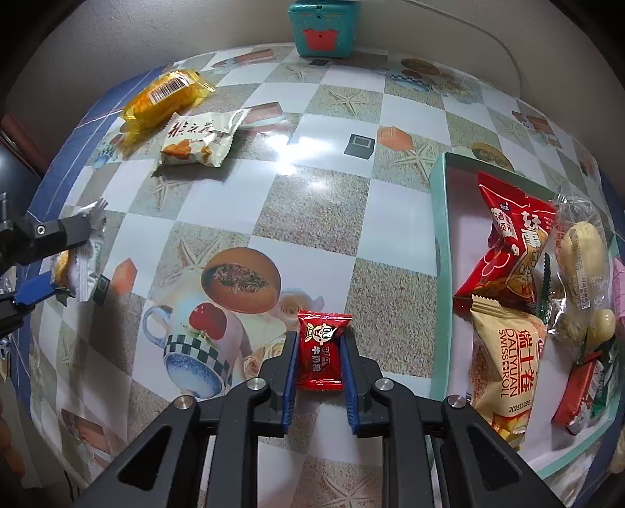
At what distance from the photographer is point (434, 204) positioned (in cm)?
14.2

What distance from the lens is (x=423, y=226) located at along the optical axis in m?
0.145

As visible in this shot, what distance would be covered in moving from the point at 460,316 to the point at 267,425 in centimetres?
12.2

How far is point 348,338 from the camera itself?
0.110 metres

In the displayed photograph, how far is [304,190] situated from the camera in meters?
0.155

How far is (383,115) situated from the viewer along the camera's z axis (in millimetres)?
175

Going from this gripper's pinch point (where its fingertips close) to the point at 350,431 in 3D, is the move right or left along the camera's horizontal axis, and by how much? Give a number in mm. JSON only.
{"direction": "right", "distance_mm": 18}

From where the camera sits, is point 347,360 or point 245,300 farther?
point 245,300

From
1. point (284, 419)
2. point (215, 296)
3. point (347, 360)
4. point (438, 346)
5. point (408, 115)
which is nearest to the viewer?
point (284, 419)

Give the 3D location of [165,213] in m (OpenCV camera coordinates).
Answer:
(-0.119, -0.048, 0.157)

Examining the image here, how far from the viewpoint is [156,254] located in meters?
0.148

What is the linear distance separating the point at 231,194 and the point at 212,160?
0.034 meters

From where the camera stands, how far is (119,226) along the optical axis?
157 mm

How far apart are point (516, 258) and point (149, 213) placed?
0.254m

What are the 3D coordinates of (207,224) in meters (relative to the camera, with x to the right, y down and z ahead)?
(-0.076, -0.035, 0.152)

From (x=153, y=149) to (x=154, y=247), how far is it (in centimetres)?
12.2

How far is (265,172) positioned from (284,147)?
2.8 cm

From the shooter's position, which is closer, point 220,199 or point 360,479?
point 360,479

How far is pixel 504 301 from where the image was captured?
0.112m

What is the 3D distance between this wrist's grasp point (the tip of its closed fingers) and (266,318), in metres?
0.033

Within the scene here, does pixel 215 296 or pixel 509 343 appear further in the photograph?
pixel 215 296

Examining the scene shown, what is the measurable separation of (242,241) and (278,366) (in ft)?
0.286

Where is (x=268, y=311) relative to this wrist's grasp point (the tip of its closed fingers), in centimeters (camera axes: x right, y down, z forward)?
(-2.9, -1.6, 0.6)

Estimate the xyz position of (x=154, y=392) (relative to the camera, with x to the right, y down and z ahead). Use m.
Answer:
(-0.110, 0.080, 0.122)

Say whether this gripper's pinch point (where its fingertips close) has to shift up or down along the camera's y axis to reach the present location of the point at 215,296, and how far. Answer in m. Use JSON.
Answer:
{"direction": "up", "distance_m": 0.024}

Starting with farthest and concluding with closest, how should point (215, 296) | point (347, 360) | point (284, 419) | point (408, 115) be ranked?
point (408, 115) → point (215, 296) → point (347, 360) → point (284, 419)

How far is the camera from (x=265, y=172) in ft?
0.528
